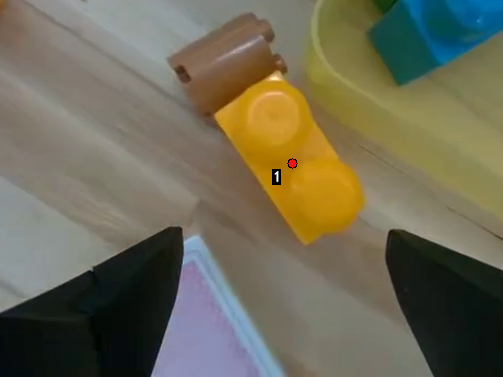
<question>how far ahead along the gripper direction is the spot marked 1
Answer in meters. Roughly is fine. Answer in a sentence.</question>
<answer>The axial distance from the jaws to the spot marked 1 is 0.03 metres.</answer>
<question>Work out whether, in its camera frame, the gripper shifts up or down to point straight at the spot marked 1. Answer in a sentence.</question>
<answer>In the camera picture, the vertical way to aim at the spot marked 1 is up.</answer>
